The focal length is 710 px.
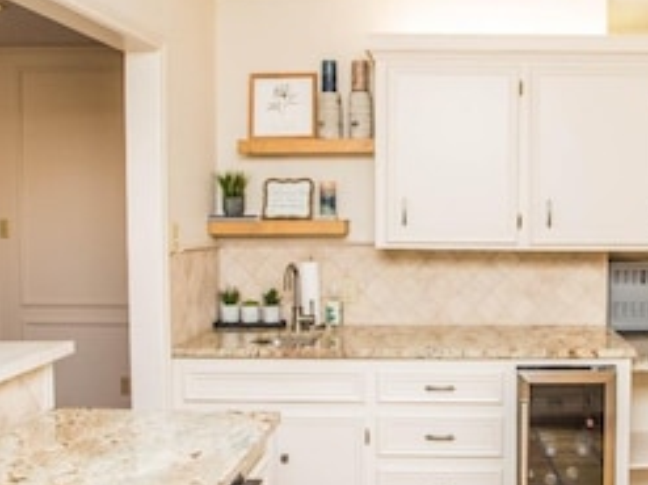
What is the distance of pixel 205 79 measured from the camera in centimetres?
334

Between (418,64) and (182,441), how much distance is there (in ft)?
6.10

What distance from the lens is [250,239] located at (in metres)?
3.47

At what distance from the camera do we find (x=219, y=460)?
5.42 ft

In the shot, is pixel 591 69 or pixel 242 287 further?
pixel 242 287

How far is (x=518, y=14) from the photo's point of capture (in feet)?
10.3

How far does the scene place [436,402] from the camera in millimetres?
2700

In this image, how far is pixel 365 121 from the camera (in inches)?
125

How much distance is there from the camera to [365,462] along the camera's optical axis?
9.08 ft

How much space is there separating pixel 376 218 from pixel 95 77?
87.7 inches

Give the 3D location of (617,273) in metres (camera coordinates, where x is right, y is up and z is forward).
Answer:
(1.42, -0.15, 3.18)

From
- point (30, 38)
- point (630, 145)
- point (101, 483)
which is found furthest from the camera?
point (30, 38)

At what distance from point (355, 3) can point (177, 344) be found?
171 cm

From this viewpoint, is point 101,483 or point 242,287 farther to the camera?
point 242,287

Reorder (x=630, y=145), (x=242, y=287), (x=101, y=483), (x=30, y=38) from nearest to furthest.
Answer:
(x=101, y=483), (x=630, y=145), (x=242, y=287), (x=30, y=38)

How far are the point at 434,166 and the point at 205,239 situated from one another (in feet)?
3.58

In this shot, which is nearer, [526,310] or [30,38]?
[526,310]

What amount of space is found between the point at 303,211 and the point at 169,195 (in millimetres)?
624

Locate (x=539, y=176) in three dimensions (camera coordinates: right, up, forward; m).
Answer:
(0.93, 0.28, 2.90)

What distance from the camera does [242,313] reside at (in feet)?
10.9

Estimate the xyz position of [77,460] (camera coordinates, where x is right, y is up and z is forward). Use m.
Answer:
(-0.52, -0.48, 1.69)

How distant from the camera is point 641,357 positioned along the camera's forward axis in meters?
2.62

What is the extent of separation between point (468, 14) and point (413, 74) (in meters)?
0.48
